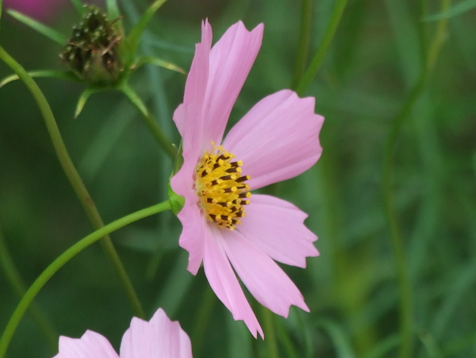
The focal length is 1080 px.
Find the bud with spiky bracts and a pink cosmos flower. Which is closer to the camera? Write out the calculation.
Bud with spiky bracts: at (94, 48), depth ≈ 21.6 cm
Pink cosmos flower: at (240, 174), depth ≈ 24.3 cm
Compare the depths: 21.6 < 24.3
Closer: bud with spiky bracts
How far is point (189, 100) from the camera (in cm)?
20.0
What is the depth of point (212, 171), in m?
0.238
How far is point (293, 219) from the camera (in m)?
0.239
